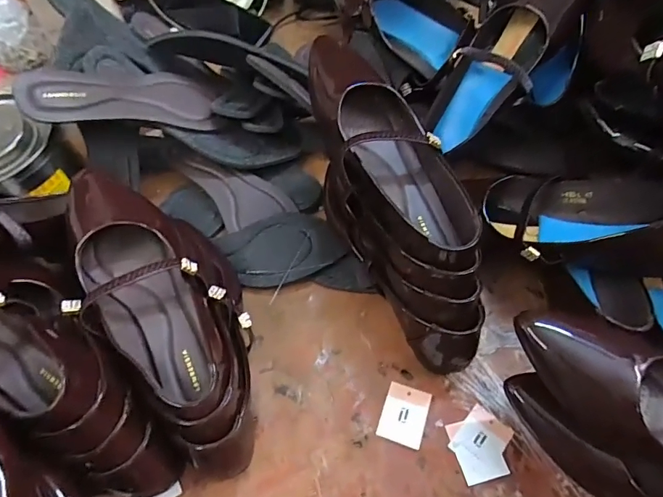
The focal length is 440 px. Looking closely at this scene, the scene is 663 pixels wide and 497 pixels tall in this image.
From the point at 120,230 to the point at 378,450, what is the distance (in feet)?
1.016

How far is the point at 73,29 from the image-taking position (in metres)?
0.482

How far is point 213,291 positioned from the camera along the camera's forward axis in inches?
15.68

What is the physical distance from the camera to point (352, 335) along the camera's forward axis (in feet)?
1.486

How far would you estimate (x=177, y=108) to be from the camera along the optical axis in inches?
20.51

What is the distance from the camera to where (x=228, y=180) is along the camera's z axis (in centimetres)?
53.8

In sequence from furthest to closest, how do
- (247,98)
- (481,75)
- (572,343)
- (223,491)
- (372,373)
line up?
(247,98) → (481,75) → (372,373) → (223,491) → (572,343)

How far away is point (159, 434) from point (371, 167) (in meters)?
0.288

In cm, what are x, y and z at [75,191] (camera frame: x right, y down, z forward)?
(-24.5, -5.4, 42.4)

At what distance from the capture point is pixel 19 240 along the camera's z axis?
0.384 metres

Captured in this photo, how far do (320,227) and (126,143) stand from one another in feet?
0.830

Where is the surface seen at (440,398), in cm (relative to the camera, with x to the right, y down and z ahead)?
(10.1, 14.0, 41.2)

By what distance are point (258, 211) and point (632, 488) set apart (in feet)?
1.388

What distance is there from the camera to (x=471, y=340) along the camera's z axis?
0.396 metres

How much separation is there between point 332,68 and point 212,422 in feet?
1.119

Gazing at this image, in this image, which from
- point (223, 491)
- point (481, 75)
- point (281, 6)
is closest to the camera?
point (223, 491)

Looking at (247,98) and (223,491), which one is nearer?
(223,491)

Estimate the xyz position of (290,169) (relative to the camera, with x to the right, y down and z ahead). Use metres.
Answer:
(-0.051, -0.099, 0.553)

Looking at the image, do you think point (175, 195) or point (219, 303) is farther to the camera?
point (175, 195)

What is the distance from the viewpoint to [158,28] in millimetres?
563

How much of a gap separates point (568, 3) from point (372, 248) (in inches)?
12.72

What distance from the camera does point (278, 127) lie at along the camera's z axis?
0.555 meters
